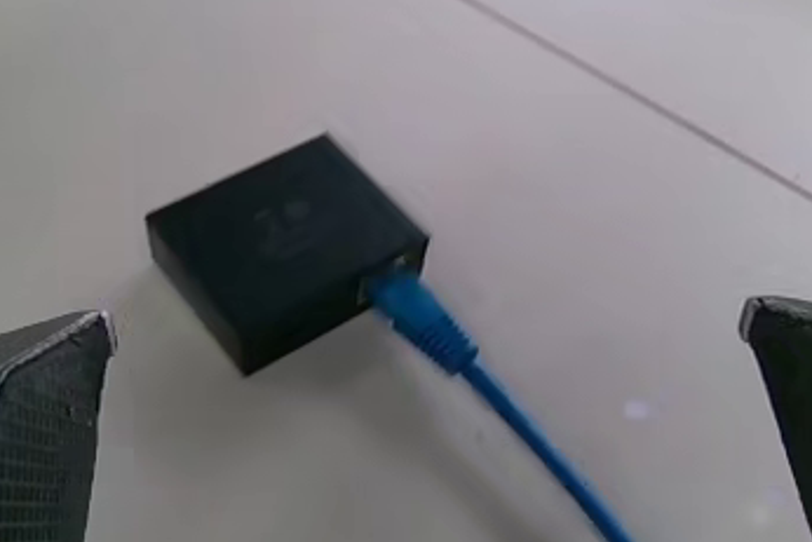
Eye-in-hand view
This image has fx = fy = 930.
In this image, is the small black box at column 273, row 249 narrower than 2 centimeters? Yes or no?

No.

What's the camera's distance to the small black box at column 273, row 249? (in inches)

8.3 inches or so.

